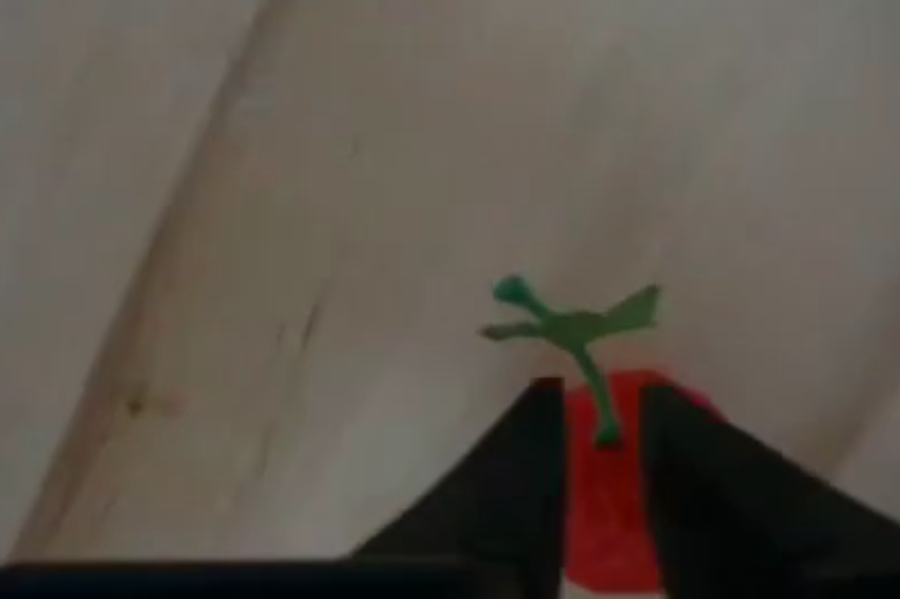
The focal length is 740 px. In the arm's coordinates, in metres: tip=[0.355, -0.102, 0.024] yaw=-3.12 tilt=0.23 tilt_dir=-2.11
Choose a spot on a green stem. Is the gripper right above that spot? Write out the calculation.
Green stem: at (580, 328)
Going straight down, the gripper lands at: (576, 381)
Gap right in the picture ≈ 0.002 m
Gap up in the picture ≈ 0.007 m
Picture right, in the arm's axes = (cos(yaw), sin(yaw)) = (cos(-3.12), sin(-3.12)) = (-1.000, -0.022)
Picture up, in the arm's axes = (-sin(yaw), cos(yaw)) = (0.022, -1.000)
Move = gap right × picture right + gap up × picture up = 0.002 × (-1.000, -0.022) + 0.007 × (0.022, -1.000) = (-0.002, -0.007) m
New position = tip + move = (0.355, -0.102) + (-0.002, -0.007) = (0.353, -0.109) m
Distance to move = √((-0.002)² + (-0.007)²) = 0.007 m
Lined up (within 0.02 m)? 0.007 < 0.02, so yes
